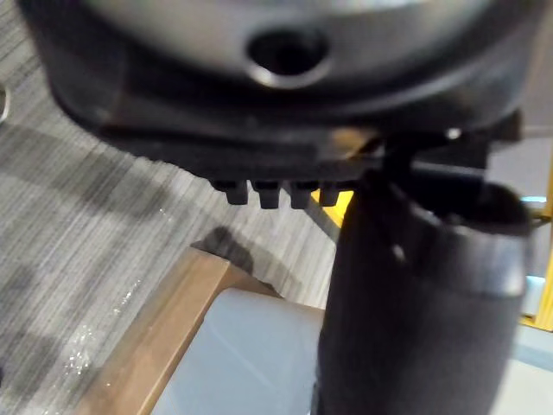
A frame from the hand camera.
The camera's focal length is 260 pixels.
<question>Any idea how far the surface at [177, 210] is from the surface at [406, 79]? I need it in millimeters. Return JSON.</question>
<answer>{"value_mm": 673}</answer>
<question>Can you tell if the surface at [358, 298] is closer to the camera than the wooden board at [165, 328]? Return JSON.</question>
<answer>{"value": true}</answer>
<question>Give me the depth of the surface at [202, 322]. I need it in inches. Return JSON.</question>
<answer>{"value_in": 19.4}</answer>
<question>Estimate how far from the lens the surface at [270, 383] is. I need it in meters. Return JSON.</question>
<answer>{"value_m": 0.310}</answer>
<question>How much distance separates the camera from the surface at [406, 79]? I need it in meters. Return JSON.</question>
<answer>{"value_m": 0.044}</answer>
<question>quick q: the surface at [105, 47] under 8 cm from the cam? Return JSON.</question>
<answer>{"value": true}</answer>
